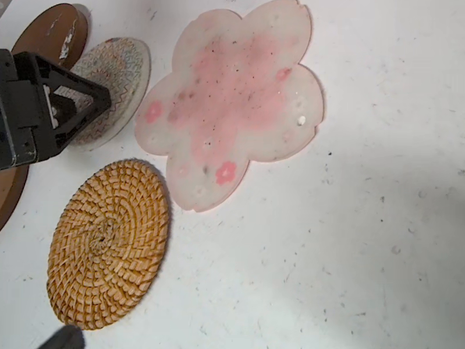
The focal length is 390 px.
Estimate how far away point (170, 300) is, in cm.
23.8
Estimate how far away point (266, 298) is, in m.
0.212
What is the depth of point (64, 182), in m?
0.323
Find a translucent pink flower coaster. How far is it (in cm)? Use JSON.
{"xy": [237, 106], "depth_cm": 27.2}
